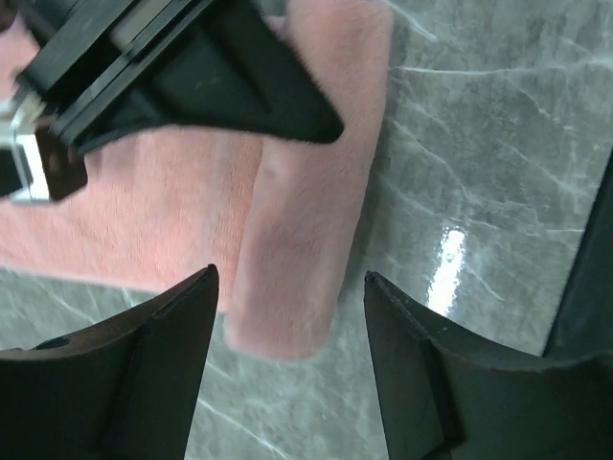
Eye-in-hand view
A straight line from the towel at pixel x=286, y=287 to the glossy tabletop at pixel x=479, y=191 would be 12.4 centimetres long.
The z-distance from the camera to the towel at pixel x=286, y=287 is 19.0 centimetres.
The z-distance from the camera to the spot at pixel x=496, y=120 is 20.8 centimetres.
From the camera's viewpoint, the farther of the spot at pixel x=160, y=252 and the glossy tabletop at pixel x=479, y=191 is the spot at pixel x=160, y=252.
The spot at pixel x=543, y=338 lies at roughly 22.1 centimetres from the camera.
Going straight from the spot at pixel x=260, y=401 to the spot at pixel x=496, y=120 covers 23.6 centimetres.
